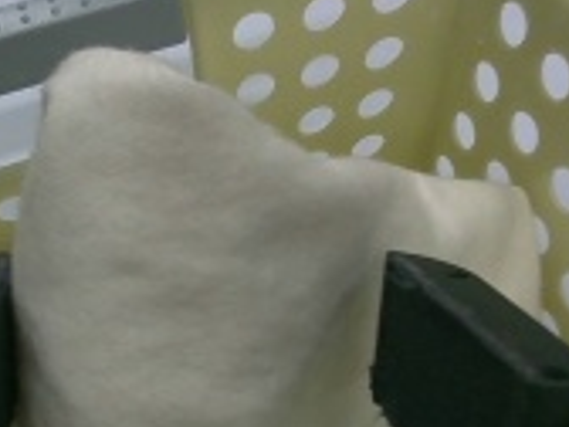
How far from the camera would you say the cream cloth at [194, 360] is?
=> Around 0.088 m.
does point [462, 381] exceed 0.058 m in distance from the camera
(yes/no)
=> Yes.
Work out how far point [462, 381] is from the cream cloth at [194, 360].
=> Around 0.030 m.
Work out how much farther point [414, 160] lies from the camera than point [282, 208] does.
=> Around 0.107 m.
Along the viewing direction, how far away is point [360, 120]?
=> Around 0.187 m.
I want to know how far point [232, 327] is from the camera.
=> Around 0.091 m.
